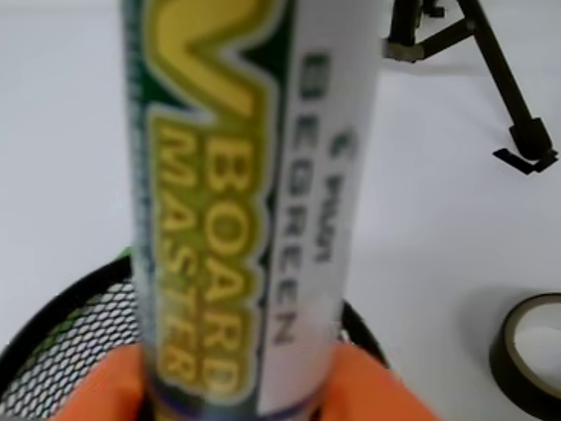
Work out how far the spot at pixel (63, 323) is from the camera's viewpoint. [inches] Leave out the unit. 5.0
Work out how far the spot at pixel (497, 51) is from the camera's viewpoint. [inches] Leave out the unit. 10.8
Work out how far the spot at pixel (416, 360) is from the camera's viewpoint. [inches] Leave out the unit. 8.5
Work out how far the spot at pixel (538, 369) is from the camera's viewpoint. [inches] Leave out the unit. 8.2
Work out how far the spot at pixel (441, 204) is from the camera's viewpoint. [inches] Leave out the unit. 10.8
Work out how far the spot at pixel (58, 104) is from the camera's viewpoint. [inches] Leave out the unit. 13.9
